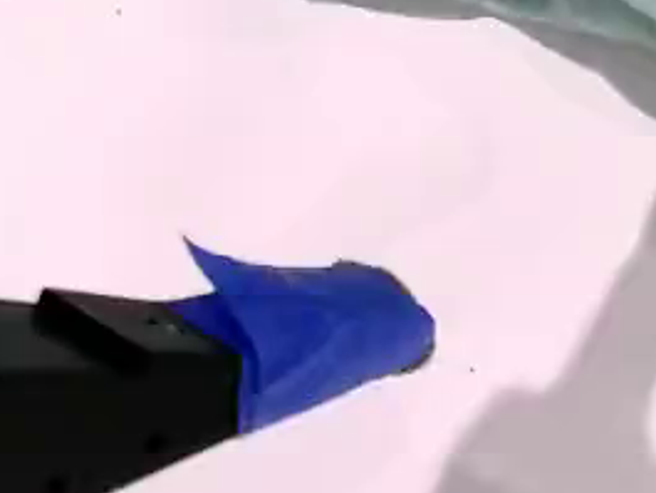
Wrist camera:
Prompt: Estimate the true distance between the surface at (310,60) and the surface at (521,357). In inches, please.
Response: around 3.0in

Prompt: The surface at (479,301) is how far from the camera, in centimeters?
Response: around 17.1cm

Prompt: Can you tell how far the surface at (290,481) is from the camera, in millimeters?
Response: around 188mm

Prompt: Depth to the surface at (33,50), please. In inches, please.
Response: around 10.2in

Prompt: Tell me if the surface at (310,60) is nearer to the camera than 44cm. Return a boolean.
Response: true

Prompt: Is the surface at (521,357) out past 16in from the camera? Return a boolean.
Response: false

